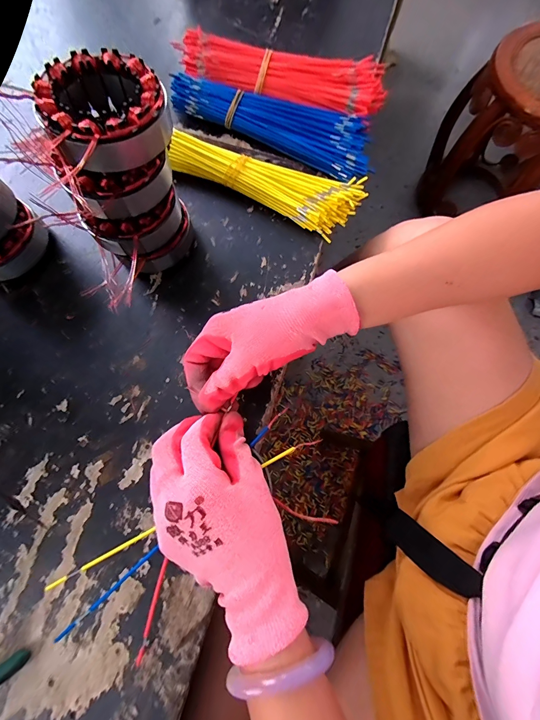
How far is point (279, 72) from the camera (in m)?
0.40
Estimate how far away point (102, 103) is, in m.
0.22
